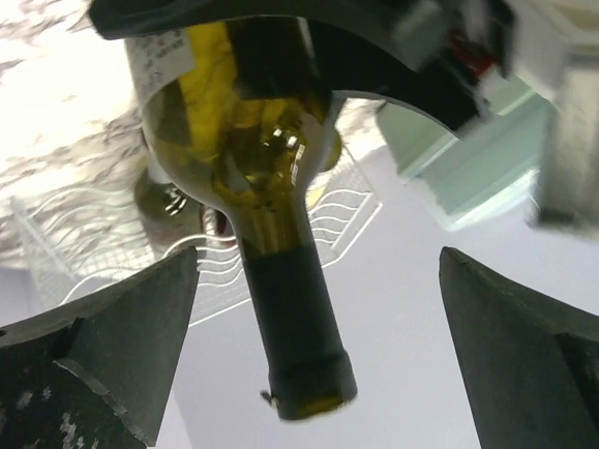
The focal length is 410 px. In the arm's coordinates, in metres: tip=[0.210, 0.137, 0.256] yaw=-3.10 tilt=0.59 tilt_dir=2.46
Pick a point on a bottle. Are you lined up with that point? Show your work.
Bottle: at (240, 130)
Spot straight below the gripper: (318, 256)
Offset right in the picture ≈ -0.005 m
Offset up in the picture ≈ 0.030 m
Picture right, in the arm's axes = (cos(yaw), sin(yaw)) = (cos(-3.10), sin(-3.10)) = (-0.999, -0.042)
Picture up, in the arm's axes = (-sin(yaw), cos(yaw)) = (0.042, -0.999)
Move = offset right × picture right + offset up × picture up = -0.005 × (-0.999, -0.042) + 0.030 × (0.042, -0.999) = (0.006, -0.030) m
Target = tip + move = (0.210, 0.137) + (0.006, -0.030) = (0.216, 0.107) m
Length of the move = √(0.006² + (-0.030)²) = 0.031 m
Lined up (within 0.02 m)? 0.031 ≥ 0.02, so no
